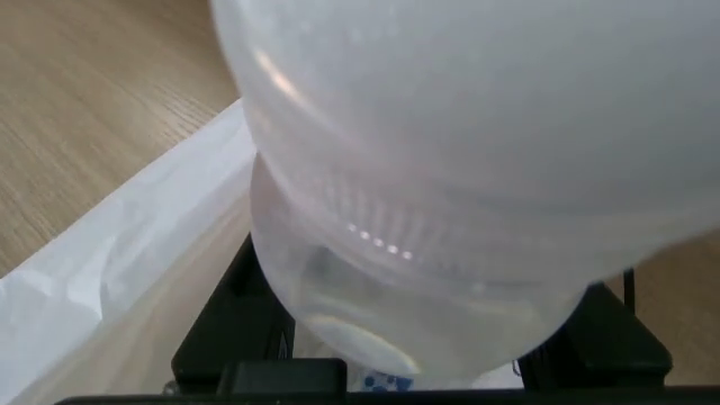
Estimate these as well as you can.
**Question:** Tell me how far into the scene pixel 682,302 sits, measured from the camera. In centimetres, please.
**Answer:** Pixel 682,302 sits about 22.8 cm away.

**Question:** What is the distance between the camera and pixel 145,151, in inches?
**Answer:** It's about 12.1 in away.

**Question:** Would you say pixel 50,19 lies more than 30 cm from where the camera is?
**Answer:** yes

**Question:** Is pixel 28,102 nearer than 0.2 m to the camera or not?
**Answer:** no

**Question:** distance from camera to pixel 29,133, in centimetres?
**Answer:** The depth is 32.2 cm.

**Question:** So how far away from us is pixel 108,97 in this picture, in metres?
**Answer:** Approximately 0.341 m.

